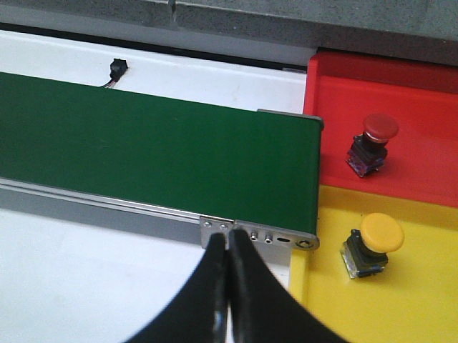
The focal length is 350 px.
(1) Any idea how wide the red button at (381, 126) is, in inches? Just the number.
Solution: 1.4
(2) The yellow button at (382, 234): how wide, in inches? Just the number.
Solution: 1.5
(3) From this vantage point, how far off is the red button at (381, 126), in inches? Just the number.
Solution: 15.5
